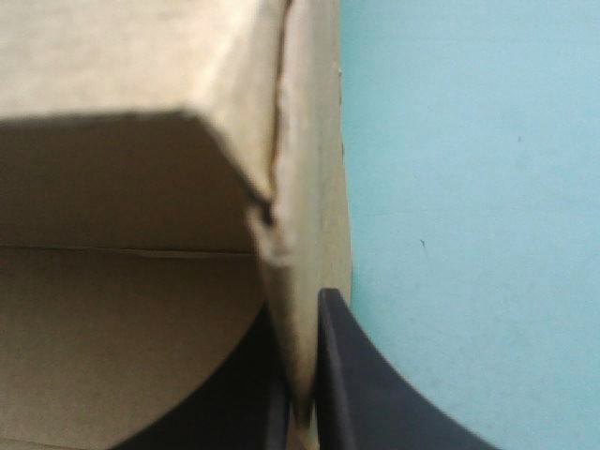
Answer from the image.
What's the straight distance from the spot at pixel column 458, row 386 over to the point located at column 469, row 187, in meters? Number only. Answer: 0.103
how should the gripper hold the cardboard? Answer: pinch it gently by one thin wall so it doesn't crush or bend.
Of the spot at pixel column 577, row 69 and the spot at pixel column 558, row 207, which has the smaller depth? Answer: spot at pixel column 558, row 207
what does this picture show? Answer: it's a blurry close-up of brown cardboard, seemingly part of an open box, against a pale blue-green surface, with dark gripper fingers at the bottom.
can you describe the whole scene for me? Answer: brown cardboard, looking like an open box with a folded flap, fills the left side and is out of focus up close. a plain pale blue-green surface takes up the right side. the dark tips of the gripper come in from the bottom, right by the cardboard's edge.
